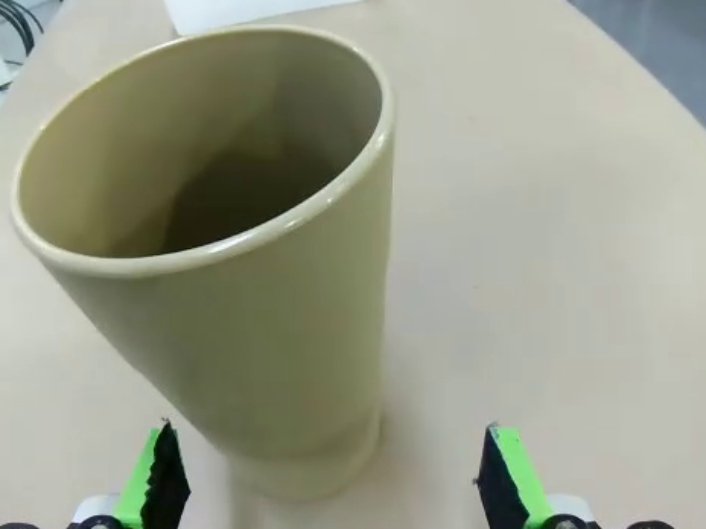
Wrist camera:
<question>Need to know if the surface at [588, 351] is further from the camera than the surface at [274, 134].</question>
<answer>Yep</answer>
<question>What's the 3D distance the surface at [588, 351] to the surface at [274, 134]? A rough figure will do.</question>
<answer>Approximately 18 cm</answer>
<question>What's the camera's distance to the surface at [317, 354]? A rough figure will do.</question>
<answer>Approximately 12 cm</answer>
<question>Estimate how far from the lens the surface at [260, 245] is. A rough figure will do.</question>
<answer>Approximately 9 cm</answer>
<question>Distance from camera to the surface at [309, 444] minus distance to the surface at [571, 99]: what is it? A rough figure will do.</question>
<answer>Approximately -21 cm</answer>
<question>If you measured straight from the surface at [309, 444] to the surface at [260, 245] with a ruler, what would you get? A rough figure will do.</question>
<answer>Approximately 9 cm</answer>
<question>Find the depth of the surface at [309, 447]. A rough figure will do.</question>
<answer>Approximately 16 cm</answer>
